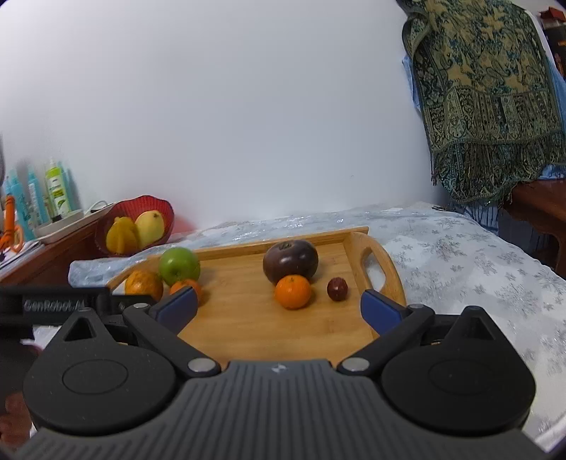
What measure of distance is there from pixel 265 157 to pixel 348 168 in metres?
0.226

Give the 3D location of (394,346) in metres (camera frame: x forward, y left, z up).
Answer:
(0.063, -0.032, -0.034)

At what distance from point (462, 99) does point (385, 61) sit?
0.238 metres

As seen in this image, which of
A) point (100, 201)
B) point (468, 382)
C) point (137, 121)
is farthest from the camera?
point (100, 201)

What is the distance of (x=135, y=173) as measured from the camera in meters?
0.709

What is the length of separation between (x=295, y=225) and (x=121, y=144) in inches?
23.17

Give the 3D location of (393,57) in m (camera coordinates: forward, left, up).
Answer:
(0.573, -0.314, 0.463)

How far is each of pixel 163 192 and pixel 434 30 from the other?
91.4 centimetres

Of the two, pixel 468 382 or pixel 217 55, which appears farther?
pixel 217 55

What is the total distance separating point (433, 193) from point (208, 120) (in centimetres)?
67.6

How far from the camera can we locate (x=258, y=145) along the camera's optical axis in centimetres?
67.5

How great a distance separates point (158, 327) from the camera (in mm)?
73

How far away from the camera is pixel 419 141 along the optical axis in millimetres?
644

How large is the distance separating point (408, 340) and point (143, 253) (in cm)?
52.1

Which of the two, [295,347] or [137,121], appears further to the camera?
[137,121]

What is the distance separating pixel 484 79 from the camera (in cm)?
47.1

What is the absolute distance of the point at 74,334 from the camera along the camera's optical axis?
62 millimetres

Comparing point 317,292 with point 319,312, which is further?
point 317,292

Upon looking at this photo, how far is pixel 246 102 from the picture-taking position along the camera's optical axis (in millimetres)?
639

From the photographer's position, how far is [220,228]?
2.249 ft

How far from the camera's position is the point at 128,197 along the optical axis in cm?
73.3

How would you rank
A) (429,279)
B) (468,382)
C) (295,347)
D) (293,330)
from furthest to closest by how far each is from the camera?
1. (429,279)
2. (293,330)
3. (295,347)
4. (468,382)

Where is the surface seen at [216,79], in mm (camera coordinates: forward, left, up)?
(619, 171, 393)
